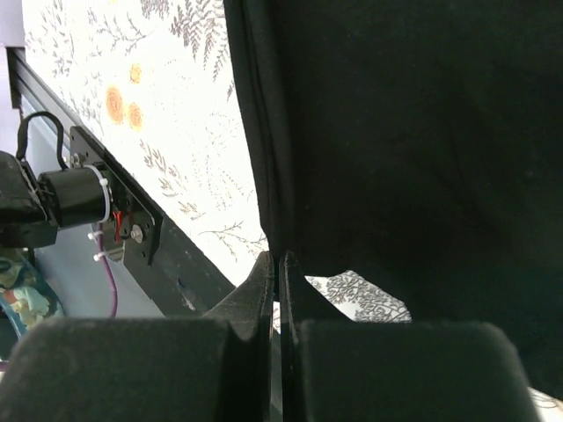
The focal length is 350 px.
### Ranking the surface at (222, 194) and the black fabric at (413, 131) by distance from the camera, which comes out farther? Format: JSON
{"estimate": "surface at (222, 194)"}

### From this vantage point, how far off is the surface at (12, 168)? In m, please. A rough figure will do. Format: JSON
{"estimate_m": 0.31}

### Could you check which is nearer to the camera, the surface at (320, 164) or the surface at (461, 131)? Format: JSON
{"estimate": "surface at (461, 131)"}

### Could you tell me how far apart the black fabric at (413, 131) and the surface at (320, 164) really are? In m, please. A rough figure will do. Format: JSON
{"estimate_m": 0.05}

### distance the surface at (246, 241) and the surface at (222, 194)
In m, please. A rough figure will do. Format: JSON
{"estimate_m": 0.04}

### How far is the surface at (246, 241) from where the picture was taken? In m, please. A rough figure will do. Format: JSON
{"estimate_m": 0.26}

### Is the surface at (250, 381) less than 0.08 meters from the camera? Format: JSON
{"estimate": true}

